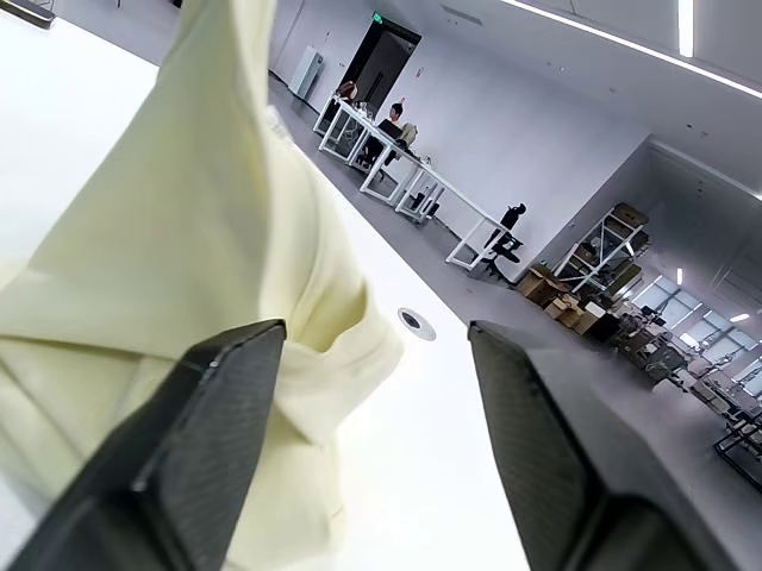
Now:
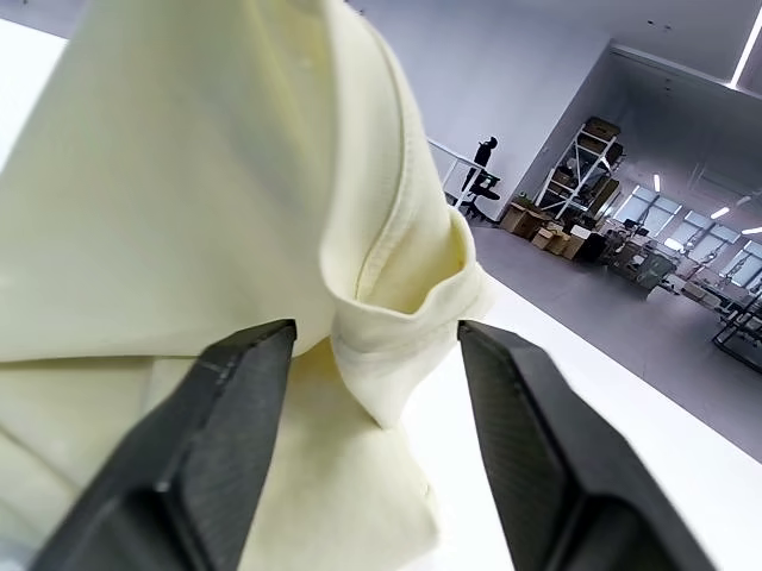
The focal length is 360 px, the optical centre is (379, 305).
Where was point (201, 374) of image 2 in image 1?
on the gripper
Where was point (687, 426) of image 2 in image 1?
hidden
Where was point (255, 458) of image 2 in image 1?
on the gripper
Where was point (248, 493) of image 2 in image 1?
on the gripper
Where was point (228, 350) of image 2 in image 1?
on the gripper
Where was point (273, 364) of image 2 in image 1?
on the gripper
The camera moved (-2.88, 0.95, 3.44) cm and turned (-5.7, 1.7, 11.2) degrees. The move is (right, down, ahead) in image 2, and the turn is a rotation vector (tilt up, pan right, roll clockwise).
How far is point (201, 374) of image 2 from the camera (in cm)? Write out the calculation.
Same point in image 1: it moves with the camera, so can't triangulate
Depth ≈ 6.5 cm
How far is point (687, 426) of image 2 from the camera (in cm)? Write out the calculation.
Same point in image 1: hidden, so can't triangulate
Depth ≈ 37.0 cm
